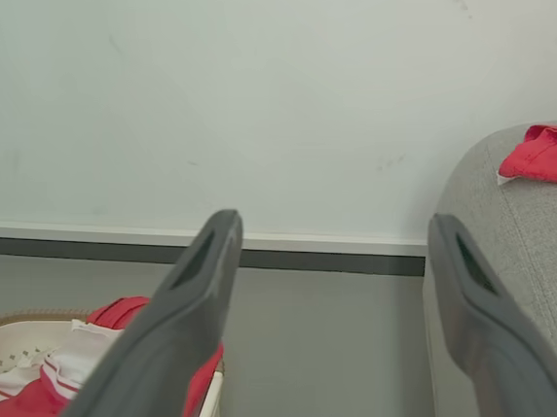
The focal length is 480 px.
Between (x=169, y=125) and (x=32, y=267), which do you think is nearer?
(x=169, y=125)

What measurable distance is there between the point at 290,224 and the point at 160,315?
673 mm

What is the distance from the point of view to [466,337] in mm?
80

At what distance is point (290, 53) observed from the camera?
0.601 metres

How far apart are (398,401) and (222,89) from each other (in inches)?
18.50

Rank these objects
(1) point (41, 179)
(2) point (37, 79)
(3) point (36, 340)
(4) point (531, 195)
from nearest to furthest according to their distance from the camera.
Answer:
(4) point (531, 195)
(3) point (36, 340)
(2) point (37, 79)
(1) point (41, 179)

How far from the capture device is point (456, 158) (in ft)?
2.091

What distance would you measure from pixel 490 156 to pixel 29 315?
0.519m

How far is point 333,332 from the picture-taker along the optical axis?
0.691 meters

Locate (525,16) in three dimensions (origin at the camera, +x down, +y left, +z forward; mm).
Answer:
(-229, -289, 518)

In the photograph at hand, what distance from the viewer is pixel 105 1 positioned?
609 millimetres

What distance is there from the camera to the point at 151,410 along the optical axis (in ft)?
0.230

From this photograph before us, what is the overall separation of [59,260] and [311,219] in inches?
17.75

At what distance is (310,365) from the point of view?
2.129ft

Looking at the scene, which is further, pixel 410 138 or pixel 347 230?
pixel 347 230

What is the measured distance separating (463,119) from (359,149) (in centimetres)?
14.7

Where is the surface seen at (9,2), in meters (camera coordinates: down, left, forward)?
(-0.265, 0.344, 0.632)

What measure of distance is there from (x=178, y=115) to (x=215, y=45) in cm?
11.9

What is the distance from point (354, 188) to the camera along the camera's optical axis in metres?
0.696

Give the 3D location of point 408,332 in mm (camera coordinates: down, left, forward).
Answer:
(183, -188, 676)

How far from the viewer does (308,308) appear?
0.733 m

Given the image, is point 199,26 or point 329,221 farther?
point 329,221

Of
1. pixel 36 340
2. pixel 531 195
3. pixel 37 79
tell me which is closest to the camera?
pixel 531 195
